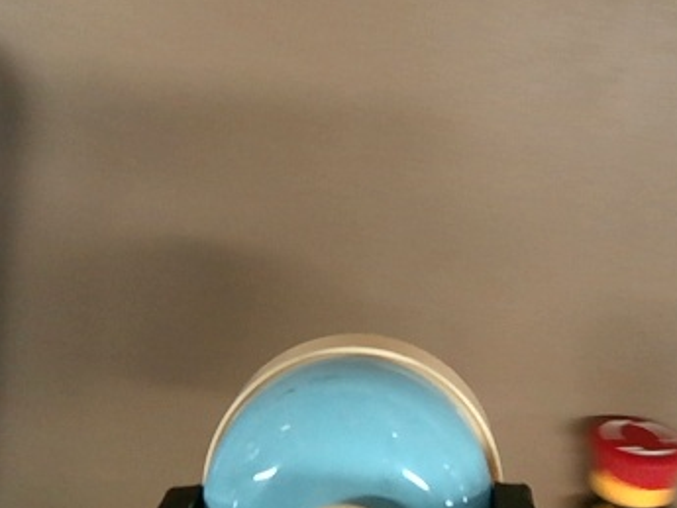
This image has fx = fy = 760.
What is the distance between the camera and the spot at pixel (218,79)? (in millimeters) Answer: Approximately 307mm
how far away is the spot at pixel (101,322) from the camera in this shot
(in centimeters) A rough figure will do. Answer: Approximately 33cm
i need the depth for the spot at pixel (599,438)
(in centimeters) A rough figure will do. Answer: Approximately 31cm
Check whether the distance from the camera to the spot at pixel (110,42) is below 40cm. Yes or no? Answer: Yes
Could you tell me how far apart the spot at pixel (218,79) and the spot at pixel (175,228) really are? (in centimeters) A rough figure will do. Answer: Approximately 6cm
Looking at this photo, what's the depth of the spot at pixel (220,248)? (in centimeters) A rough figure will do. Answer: Approximately 32cm
